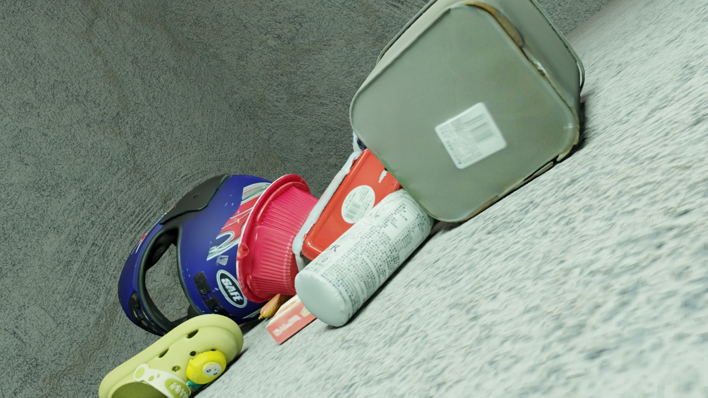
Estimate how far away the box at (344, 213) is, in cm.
69.6
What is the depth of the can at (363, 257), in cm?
46.8
